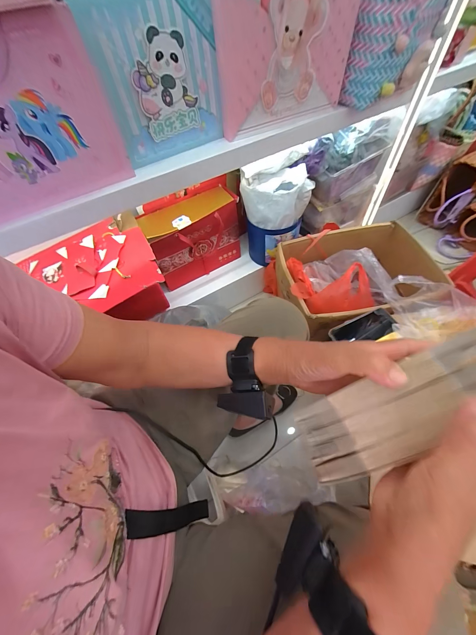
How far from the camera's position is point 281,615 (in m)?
0.21

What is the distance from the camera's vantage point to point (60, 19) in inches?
13.67

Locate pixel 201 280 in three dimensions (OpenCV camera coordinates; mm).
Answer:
(-146, -145, 972)

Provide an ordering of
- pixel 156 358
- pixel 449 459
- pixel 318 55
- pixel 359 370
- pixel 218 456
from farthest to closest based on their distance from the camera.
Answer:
pixel 218 456 → pixel 318 55 → pixel 156 358 → pixel 359 370 → pixel 449 459

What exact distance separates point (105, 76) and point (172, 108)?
13.2 centimetres

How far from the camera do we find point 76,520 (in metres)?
0.18

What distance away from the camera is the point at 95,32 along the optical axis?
384mm

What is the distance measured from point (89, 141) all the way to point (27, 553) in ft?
1.94

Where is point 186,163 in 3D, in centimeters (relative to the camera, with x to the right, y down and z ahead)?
(-12.0, -35.9, 57.4)

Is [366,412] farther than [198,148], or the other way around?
[198,148]

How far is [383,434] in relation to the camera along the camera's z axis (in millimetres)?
225

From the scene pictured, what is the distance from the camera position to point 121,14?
0.40 meters

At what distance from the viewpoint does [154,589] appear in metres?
0.27

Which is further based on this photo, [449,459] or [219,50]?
[219,50]

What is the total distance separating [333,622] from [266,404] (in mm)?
170

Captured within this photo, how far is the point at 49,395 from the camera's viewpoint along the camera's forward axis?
20.7cm

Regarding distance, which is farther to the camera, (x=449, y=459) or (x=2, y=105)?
(x=2, y=105)

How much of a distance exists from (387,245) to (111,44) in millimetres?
859

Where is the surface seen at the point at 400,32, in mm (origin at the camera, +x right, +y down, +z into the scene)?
(356, -622, 535)

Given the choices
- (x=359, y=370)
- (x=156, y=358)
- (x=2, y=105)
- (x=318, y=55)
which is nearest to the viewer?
(x=359, y=370)

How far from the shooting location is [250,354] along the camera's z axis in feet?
1.01

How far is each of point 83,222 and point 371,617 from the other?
703 millimetres

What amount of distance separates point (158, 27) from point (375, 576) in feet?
2.54
